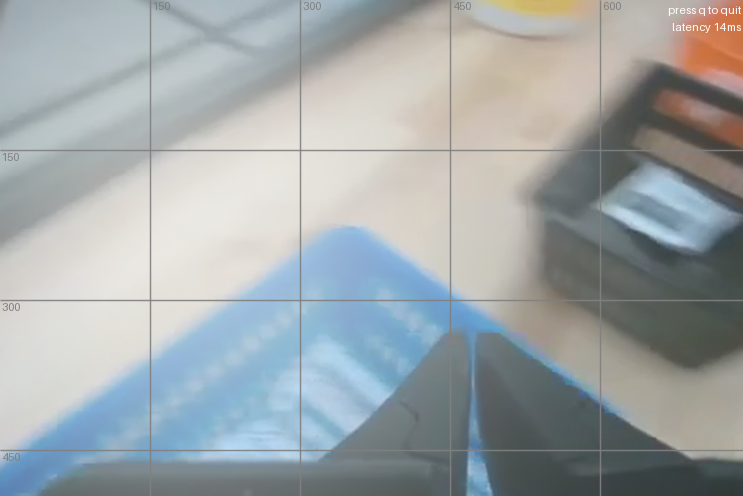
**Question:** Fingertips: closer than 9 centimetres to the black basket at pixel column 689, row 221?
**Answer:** No.

